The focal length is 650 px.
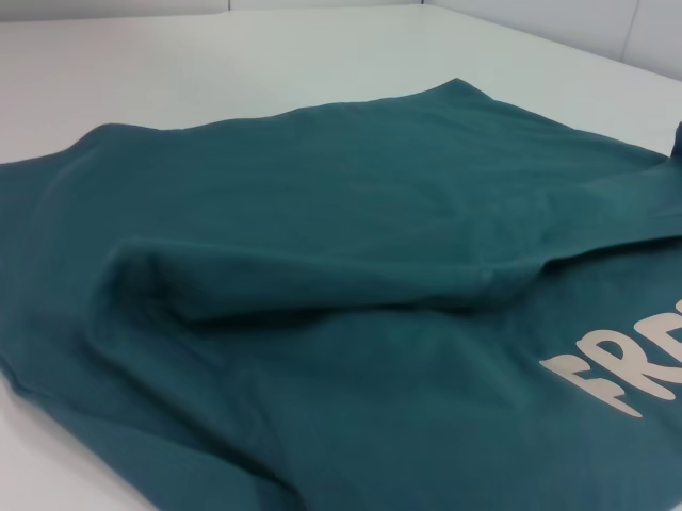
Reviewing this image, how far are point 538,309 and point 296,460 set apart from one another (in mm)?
172

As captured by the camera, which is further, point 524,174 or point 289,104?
point 289,104

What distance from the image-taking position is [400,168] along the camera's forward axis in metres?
0.506

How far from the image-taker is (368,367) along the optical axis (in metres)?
0.298

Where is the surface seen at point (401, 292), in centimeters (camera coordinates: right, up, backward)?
(3.6, -1.8, -35.2)

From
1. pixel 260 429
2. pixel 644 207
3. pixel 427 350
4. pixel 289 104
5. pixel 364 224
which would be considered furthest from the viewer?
pixel 289 104

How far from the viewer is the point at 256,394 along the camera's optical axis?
0.276 m

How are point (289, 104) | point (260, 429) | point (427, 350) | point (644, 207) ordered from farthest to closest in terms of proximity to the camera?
point (289, 104) → point (644, 207) → point (427, 350) → point (260, 429)

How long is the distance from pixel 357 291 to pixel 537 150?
29.7 cm

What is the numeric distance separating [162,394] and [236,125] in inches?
13.06

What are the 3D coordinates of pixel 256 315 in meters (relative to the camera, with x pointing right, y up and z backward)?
(-0.039, -0.028, -0.325)

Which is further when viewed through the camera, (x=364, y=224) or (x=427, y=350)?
(x=364, y=224)

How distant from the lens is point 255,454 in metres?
0.249

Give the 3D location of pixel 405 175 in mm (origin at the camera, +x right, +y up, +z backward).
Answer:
(54, 65, -497)

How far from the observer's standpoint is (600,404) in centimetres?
29.3

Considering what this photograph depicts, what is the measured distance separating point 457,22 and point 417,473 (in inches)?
37.25

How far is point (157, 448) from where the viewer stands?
0.805 ft

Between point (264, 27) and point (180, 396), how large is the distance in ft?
2.387

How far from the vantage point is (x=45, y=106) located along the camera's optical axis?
0.552m

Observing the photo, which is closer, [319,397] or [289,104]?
[319,397]

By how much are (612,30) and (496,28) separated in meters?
0.185

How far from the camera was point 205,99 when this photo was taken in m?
0.608

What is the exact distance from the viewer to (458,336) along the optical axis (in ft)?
1.069
